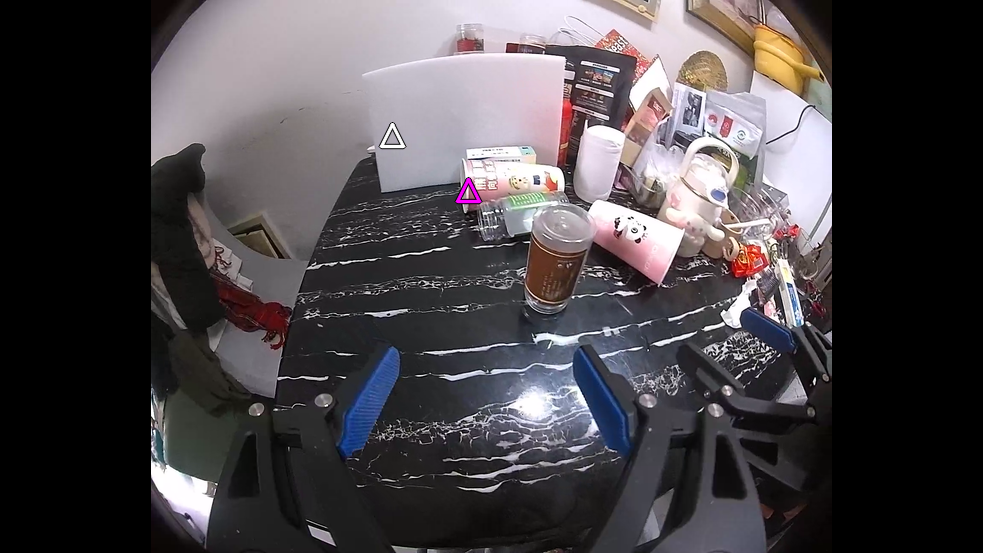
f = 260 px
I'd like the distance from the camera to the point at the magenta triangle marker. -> Around 36.9 cm.
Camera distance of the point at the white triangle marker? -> Around 41.2 cm.
